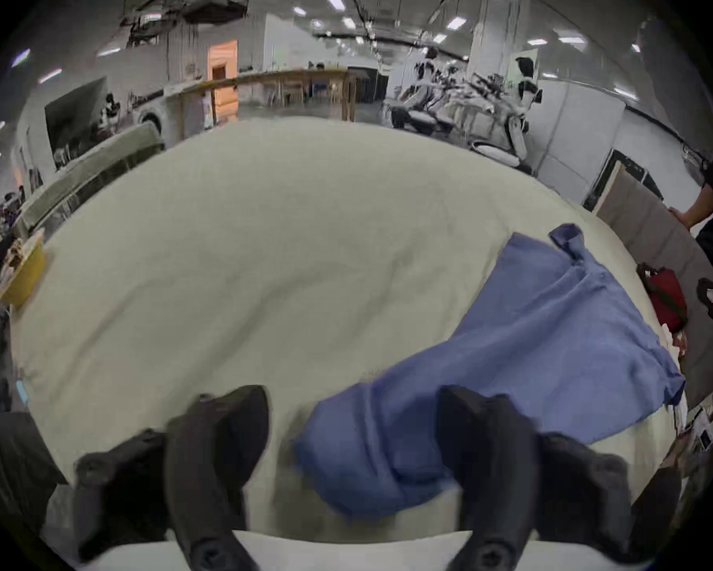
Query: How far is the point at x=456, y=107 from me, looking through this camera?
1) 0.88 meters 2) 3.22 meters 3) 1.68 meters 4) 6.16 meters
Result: 2) 3.22 meters
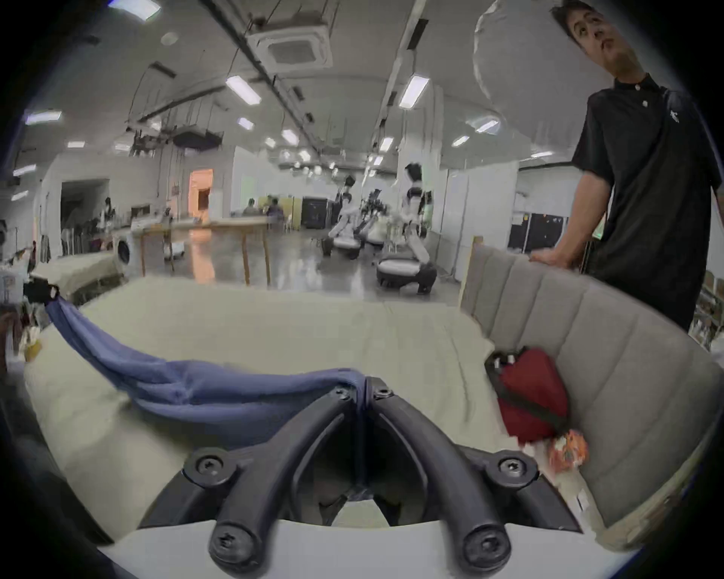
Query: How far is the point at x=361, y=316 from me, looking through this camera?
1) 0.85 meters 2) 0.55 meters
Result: 1) 0.85 meters
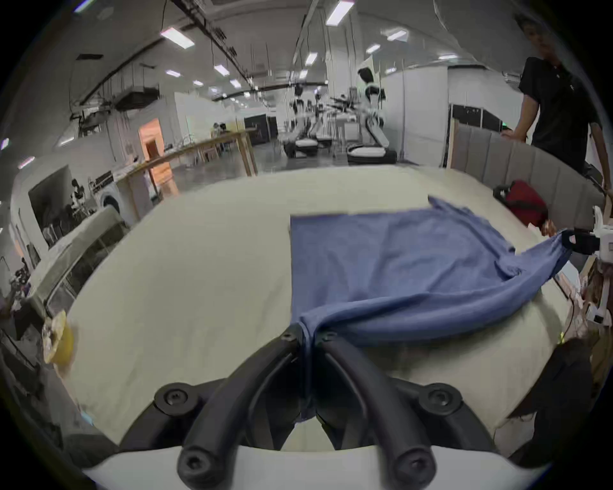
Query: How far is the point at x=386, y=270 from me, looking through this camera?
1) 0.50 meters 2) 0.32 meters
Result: 2) 0.32 meters
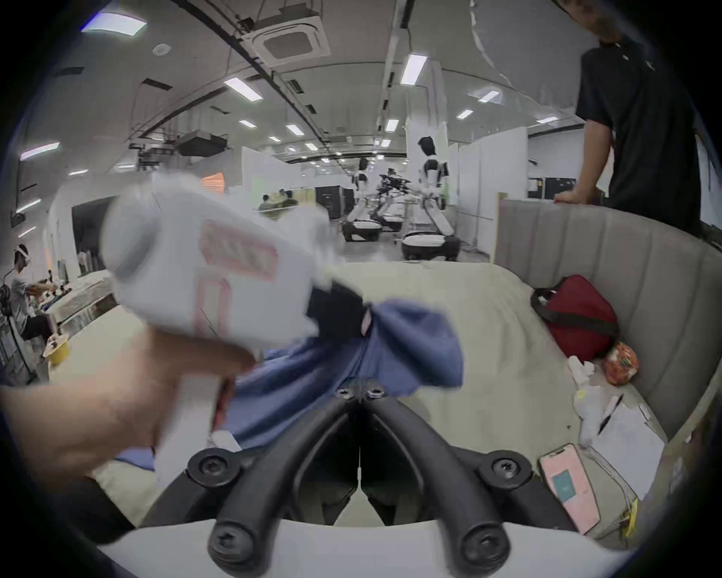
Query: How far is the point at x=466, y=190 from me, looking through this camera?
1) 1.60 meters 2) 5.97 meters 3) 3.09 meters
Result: 3) 3.09 meters
